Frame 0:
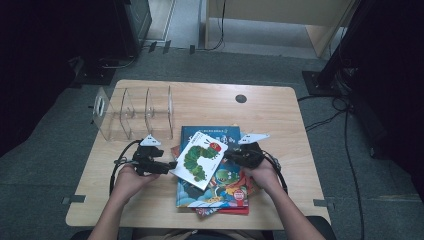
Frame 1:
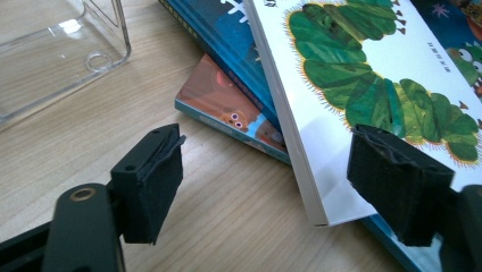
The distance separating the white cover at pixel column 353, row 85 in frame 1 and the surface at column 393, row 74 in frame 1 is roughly 3 cm.
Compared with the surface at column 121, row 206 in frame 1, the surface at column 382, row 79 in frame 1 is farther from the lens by 7 cm.
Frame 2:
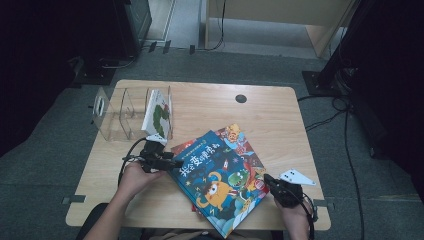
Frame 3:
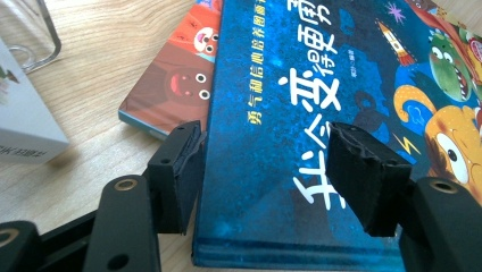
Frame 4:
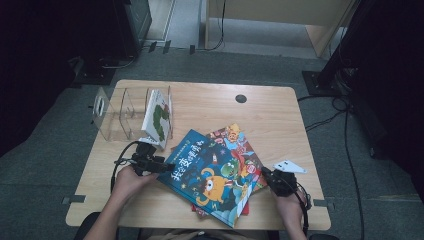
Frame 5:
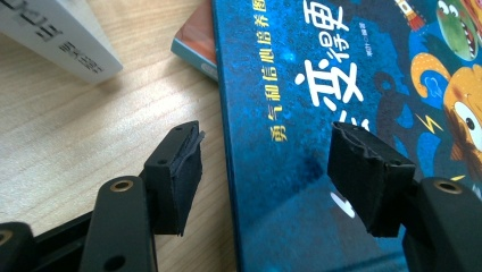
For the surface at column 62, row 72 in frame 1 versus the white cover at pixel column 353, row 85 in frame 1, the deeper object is the surface at column 62, row 72 in frame 1.
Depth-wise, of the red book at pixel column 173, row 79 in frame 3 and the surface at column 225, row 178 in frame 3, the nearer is the surface at column 225, row 178 in frame 3.
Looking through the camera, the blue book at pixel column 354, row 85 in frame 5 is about 13 cm away.
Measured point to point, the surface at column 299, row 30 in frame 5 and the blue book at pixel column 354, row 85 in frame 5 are 4 cm apart.
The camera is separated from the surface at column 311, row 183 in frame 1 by 10 cm.
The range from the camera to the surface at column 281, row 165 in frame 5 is 9 cm.
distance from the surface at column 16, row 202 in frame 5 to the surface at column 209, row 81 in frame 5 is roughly 9 cm
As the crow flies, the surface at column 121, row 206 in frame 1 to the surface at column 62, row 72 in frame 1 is 12 cm.
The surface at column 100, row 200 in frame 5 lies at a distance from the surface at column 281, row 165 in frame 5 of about 6 cm.
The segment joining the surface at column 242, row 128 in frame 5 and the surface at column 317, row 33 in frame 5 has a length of 7 cm.
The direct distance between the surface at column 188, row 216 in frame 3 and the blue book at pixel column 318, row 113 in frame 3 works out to 9 cm.
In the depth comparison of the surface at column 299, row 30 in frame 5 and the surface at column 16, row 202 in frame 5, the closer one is the surface at column 16, row 202 in frame 5.
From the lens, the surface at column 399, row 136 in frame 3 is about 15 cm away.
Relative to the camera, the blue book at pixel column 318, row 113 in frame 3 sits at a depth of 14 cm.
